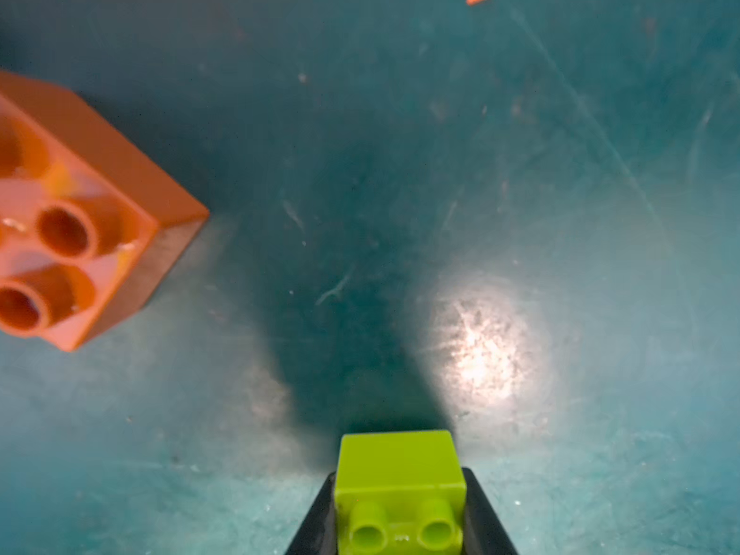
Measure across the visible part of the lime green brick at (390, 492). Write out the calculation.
Actual size ≈ 3.1 cm
Edge pixels: (334, 492), (465, 492)
Size in pixels = 465 − 334 = 131 px
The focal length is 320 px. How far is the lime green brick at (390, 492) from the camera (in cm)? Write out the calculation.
Distance = focal length × actual size ÷ size in pixels = 320 × 3.1 ÷ 131 = 7.6 cm
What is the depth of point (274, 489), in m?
0.099
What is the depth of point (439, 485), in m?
0.075
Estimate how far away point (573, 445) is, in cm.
10.2
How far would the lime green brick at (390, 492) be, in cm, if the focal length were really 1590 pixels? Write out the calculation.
Distance = focal length × actual size ÷ size in pixels = 1590 × 3.1 ÷ 131 = 37.6 cm
